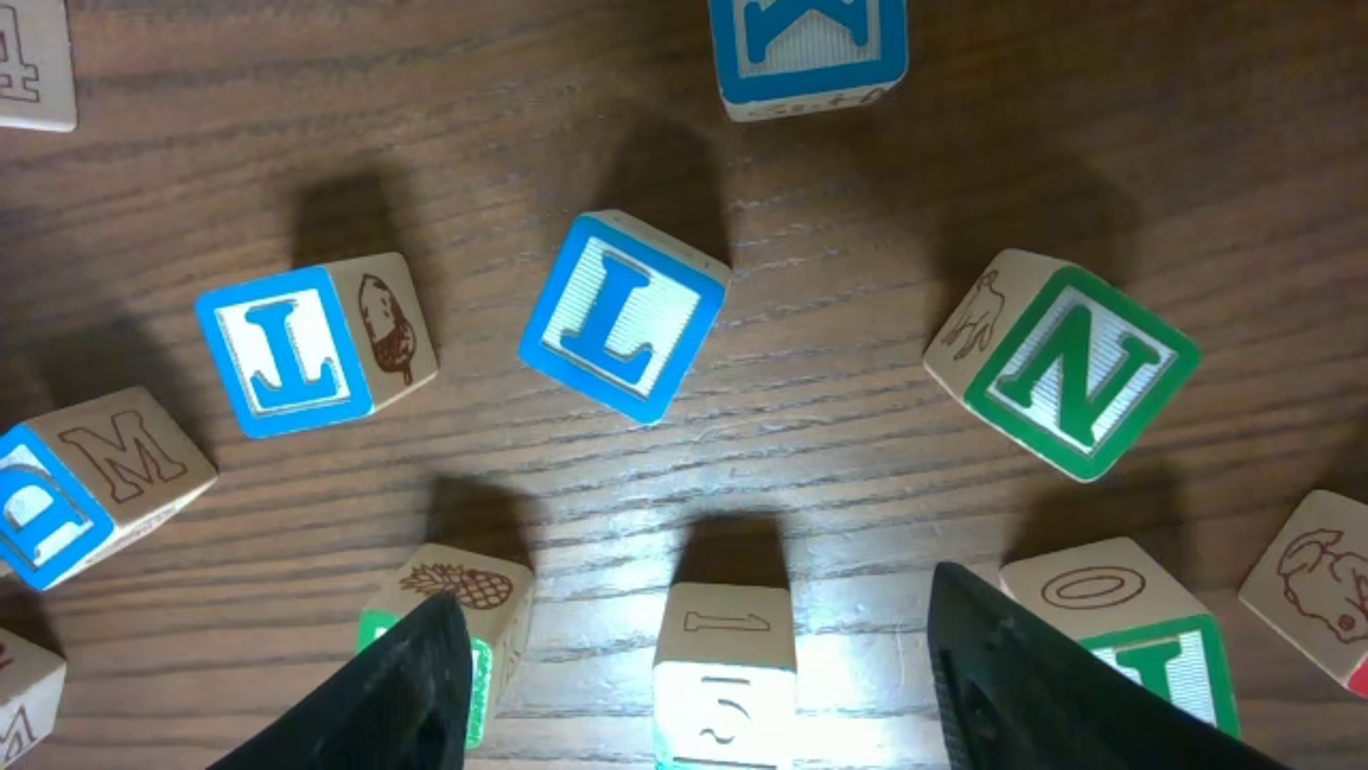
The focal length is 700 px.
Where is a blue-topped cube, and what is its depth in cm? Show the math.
Position in the image: (629, 306)
Opposite edges: (549, 276), (698, 351)
Size in pixels = √((698 − 549)² + (351 − 276)²) = 167 px
Physical size ≈ 3.0 cm
Distance = focal length × physical size ÷ size in pixels = 700 × 3.0 ÷ 167 = 12.6 cm
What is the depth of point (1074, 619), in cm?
13.7
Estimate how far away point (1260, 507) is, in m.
0.15
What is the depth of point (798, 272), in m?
0.15
